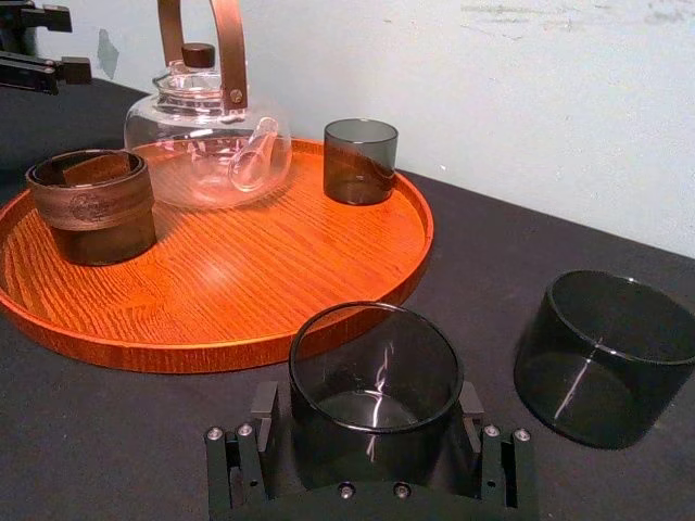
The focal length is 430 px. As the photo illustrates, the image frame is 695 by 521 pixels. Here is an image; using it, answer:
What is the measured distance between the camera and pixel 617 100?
0.34 metres

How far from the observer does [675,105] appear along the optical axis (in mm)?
321

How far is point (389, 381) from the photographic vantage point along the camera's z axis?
20.0cm

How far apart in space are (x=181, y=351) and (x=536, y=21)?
14.55 inches

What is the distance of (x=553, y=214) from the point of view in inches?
16.10

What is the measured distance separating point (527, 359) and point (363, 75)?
1.204ft

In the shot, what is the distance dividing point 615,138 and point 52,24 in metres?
0.48

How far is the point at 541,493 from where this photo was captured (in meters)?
0.18

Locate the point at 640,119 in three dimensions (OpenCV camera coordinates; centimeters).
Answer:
(23.2, -11.8, 33.8)

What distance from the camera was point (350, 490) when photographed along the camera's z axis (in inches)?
4.82

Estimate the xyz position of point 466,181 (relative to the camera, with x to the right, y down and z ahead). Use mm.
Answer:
(123, -90, 449)

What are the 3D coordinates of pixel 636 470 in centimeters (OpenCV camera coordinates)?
(12.9, 9.1, 19.0)

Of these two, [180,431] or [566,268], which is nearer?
[180,431]

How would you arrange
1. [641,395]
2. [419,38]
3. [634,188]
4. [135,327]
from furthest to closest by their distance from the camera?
[419,38] > [634,188] > [135,327] > [641,395]

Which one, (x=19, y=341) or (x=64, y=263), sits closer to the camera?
(x=19, y=341)

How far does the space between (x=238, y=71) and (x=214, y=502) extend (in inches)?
11.18

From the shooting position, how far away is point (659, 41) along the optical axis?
0.31 meters

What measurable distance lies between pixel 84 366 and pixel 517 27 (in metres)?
0.41

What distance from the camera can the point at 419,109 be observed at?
1.459 feet

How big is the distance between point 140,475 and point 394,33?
42.9 cm

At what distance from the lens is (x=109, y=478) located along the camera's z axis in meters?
0.18

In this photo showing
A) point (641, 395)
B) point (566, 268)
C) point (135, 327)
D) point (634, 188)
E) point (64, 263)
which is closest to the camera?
point (641, 395)
